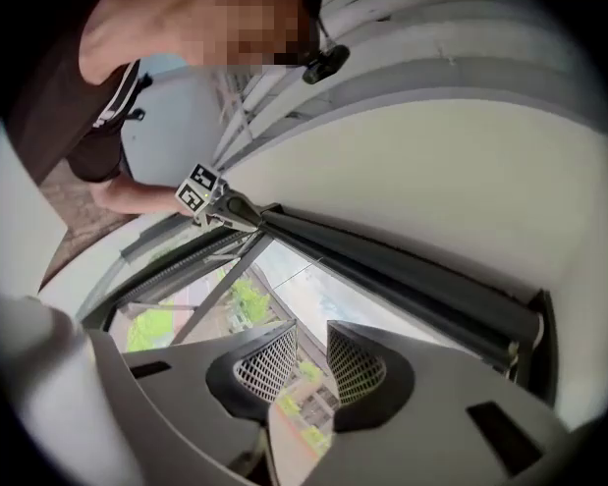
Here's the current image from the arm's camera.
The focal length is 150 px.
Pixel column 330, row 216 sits 0.477 meters from the camera.
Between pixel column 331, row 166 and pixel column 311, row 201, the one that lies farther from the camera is pixel column 311, row 201.
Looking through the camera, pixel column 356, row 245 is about 0.308 meters away.
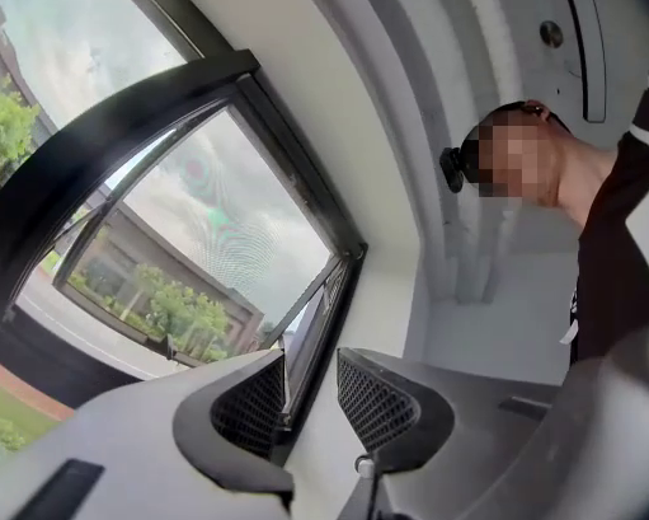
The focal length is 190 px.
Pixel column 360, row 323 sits 0.737 meters from the camera.
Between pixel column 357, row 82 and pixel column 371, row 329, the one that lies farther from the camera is pixel column 371, row 329.
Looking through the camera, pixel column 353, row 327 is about 0.740 meters away.
